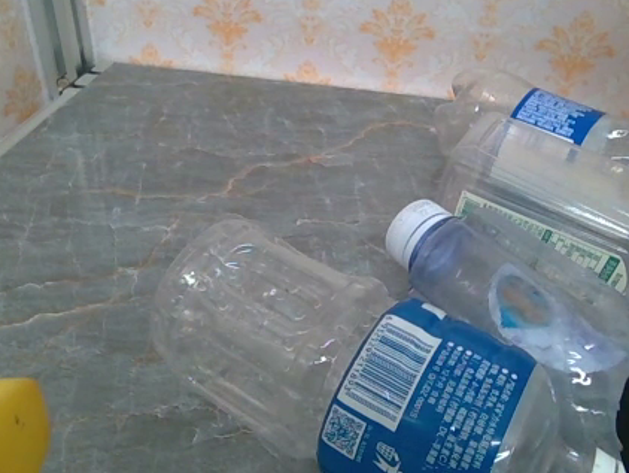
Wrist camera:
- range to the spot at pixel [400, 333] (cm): 17.3
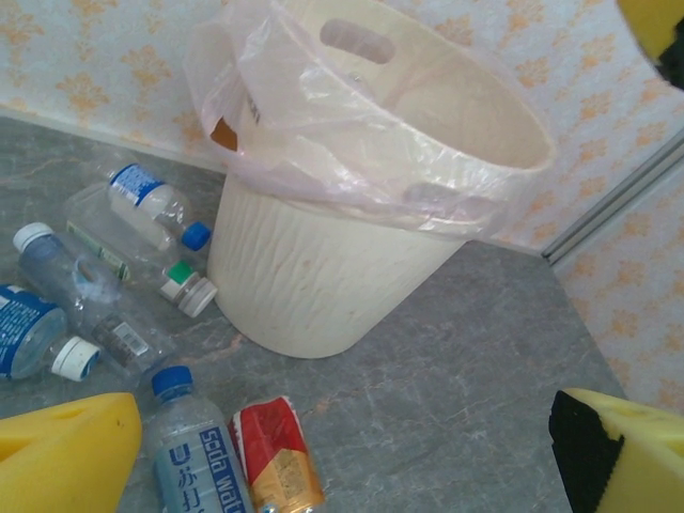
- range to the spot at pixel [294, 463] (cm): 33.4
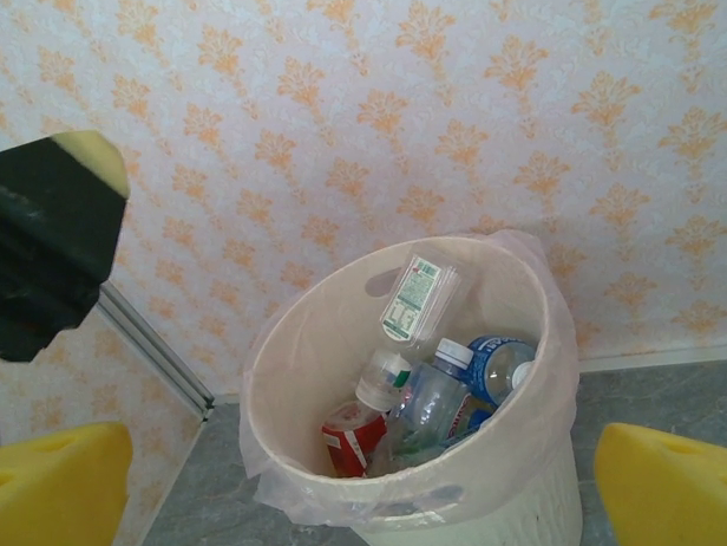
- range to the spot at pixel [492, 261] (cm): 42.6
